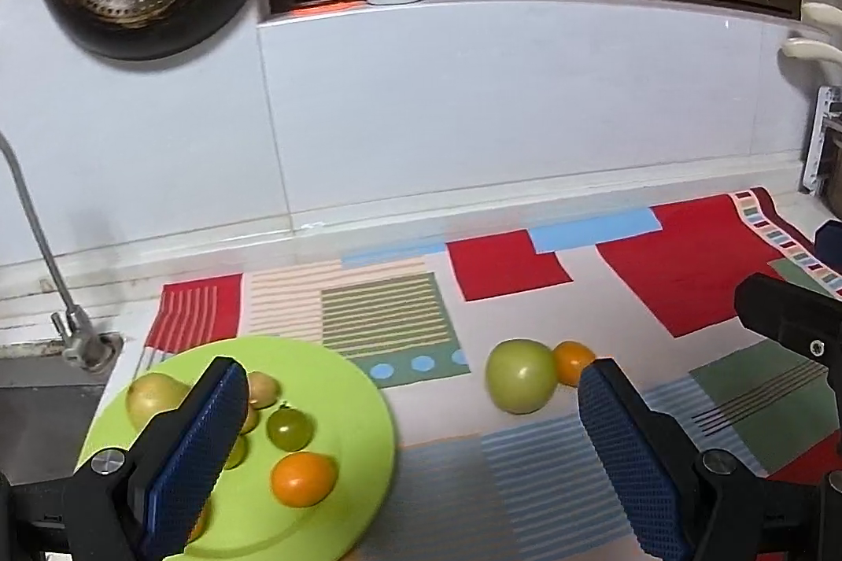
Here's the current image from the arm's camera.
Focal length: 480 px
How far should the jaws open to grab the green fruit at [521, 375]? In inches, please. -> 1.8 in
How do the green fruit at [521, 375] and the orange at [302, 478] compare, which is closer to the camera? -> the orange
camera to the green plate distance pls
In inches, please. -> 8.7 in
